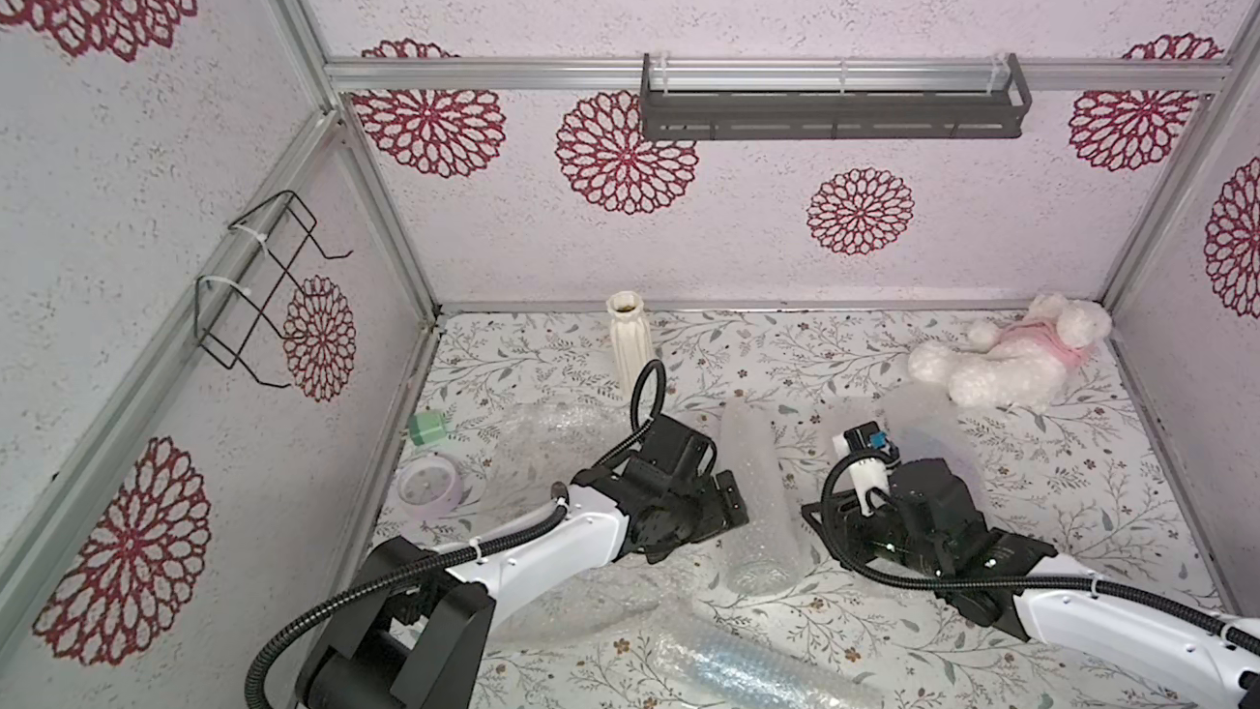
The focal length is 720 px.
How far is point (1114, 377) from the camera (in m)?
1.143
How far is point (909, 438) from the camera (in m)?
1.034
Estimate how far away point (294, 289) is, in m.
0.841
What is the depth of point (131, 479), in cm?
67.2
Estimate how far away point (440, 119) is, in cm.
101.0
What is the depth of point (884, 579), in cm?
62.9
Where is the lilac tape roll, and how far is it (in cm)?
(431, 488), 98.4 cm
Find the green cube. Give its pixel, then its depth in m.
(427, 428), 1.065 m
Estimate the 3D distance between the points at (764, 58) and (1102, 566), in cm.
79.8
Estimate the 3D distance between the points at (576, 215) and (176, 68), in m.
0.524
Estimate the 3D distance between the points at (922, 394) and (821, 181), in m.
0.358
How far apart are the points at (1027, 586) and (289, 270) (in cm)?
84.6
